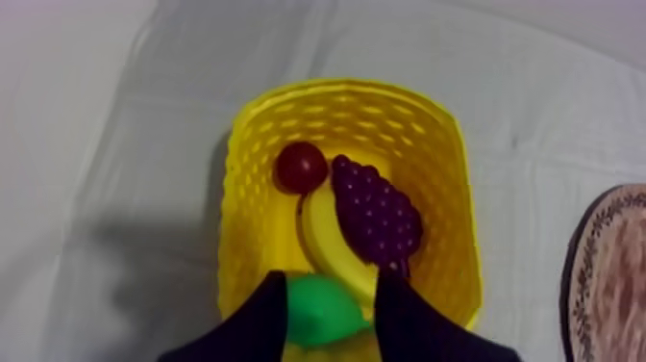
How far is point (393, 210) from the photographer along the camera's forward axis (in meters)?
0.342

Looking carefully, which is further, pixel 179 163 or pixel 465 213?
pixel 179 163

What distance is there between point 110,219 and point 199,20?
30.6 cm

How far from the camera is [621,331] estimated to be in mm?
330

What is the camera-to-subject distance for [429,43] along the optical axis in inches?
18.68

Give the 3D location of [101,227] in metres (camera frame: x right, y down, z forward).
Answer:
(-0.263, 0.051, 0.385)

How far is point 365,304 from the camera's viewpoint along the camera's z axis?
320mm

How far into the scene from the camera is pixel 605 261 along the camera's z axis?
0.359 metres

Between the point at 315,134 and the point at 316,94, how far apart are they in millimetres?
58

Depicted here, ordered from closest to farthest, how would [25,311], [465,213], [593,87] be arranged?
[465,213] → [25,311] → [593,87]

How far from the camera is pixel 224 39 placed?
0.473 meters

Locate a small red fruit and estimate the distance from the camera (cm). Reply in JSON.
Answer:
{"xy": [301, 166], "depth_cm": 36.0}

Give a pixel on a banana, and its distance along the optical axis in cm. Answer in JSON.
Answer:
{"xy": [325, 241], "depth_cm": 34.0}

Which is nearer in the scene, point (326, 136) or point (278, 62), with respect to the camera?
point (326, 136)

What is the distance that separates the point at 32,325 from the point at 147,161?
0.868ft

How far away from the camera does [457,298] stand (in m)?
0.276

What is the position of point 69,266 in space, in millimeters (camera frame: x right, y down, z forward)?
(-305, 98, 365)

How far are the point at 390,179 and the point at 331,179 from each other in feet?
0.222

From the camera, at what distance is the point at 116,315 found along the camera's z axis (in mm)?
350

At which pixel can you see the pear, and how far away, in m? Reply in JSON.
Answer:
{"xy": [322, 311], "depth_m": 0.295}
